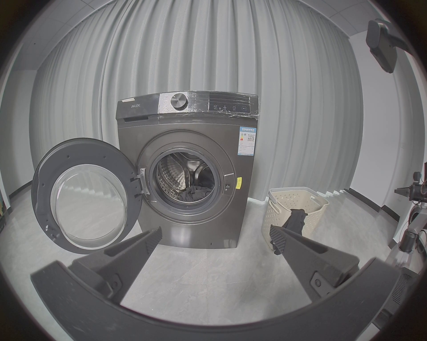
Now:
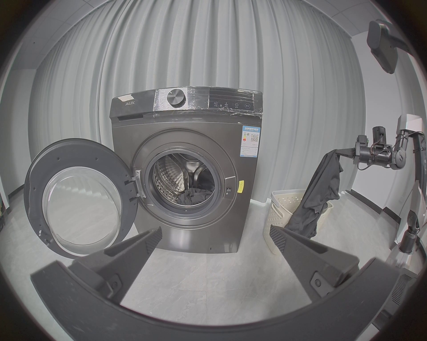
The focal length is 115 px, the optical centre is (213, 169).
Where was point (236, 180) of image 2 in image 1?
[234, 177]
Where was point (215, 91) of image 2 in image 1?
[214, 95]
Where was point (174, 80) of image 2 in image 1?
[175, 83]
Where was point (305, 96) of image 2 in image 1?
[302, 97]
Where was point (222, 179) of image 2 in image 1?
[221, 176]
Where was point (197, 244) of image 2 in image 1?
[197, 240]
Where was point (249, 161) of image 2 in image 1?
[246, 159]
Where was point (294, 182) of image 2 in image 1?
[292, 181]
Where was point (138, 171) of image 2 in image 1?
[142, 169]
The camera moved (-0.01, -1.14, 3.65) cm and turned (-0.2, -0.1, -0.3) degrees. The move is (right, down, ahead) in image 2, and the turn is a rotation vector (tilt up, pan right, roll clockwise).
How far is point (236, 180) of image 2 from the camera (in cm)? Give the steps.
In image 1: (234, 177)
Lens distortion: small
Corrected for the turn = (234, 177) rotated by (0.2, 0.1, 0.3) degrees = (234, 177)
Parallax in y = 177 - 180 = -3 px, too small to triangulate
Depth by eye ≈ 45.2 cm
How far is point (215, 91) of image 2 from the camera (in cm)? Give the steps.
In image 1: (214, 95)
Lens distortion: too large to triangulate
Depth by eye ≈ 34.3 cm
